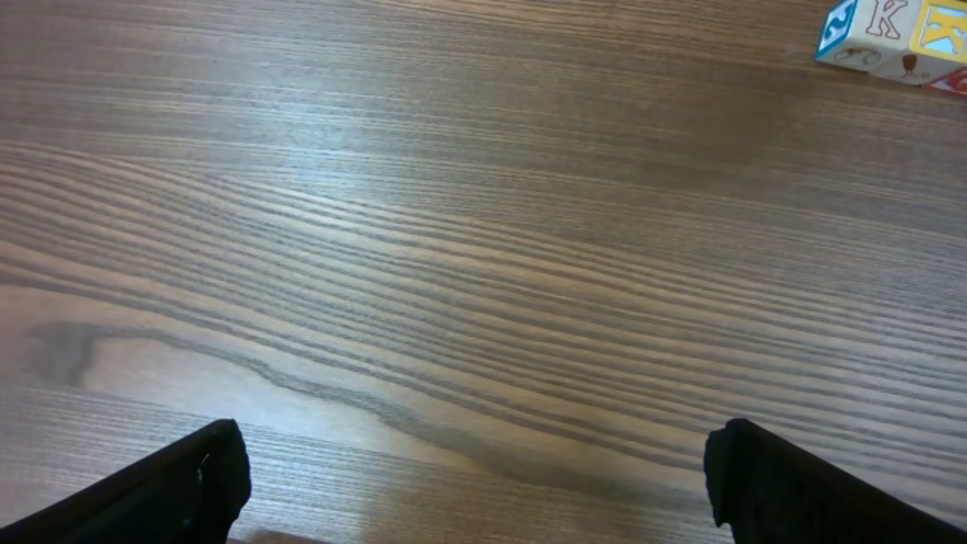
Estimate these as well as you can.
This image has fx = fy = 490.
Prompt: How far left or right should I steer the arm to line up with the cube near (x=868, y=29), in inches? Answer in JSON. Positive means right.
Response: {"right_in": 7.8}

Prompt: How far forward is the cube near (x=868, y=29), measured from the fingertips along where the gripper points, in inches? Answer in JSON.
Response: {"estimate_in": 8.2}

